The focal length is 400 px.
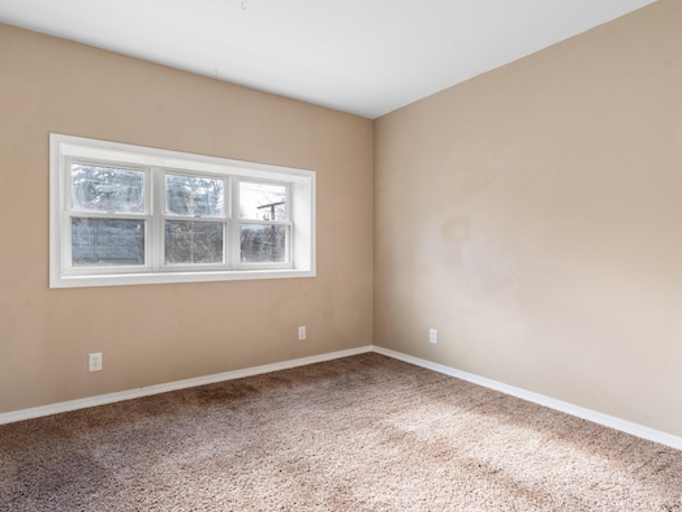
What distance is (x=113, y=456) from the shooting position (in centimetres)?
204

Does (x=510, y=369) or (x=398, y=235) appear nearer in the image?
(x=510, y=369)

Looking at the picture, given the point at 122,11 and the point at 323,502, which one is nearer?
the point at 323,502

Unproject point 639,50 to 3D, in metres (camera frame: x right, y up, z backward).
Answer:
(1.72, 1.19, -2.42)

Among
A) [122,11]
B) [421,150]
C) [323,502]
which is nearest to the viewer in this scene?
[323,502]

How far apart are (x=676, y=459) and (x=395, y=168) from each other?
2.93 metres

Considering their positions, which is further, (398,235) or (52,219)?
(398,235)

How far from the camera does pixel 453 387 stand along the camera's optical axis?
3210 mm

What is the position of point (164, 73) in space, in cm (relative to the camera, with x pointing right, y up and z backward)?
(-133, 138, -298)

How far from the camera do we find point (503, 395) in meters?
3.06

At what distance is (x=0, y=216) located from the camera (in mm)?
2366

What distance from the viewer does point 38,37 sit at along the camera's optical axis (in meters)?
2.49

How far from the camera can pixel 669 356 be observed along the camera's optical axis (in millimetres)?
2328

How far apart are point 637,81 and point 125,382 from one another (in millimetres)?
3817

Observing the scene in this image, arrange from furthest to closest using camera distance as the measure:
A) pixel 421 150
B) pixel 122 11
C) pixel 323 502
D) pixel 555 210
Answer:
pixel 421 150
pixel 555 210
pixel 122 11
pixel 323 502

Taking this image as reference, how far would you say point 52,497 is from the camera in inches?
66.6

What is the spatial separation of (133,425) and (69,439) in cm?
33

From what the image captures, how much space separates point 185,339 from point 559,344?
8.89 feet

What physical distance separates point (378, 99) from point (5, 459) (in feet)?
12.1

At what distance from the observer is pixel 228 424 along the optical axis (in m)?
2.47

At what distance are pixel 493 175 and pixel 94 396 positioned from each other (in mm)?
3335

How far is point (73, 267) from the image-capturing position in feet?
9.06

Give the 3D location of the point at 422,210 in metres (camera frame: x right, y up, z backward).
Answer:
(0.75, 0.42, -3.76)
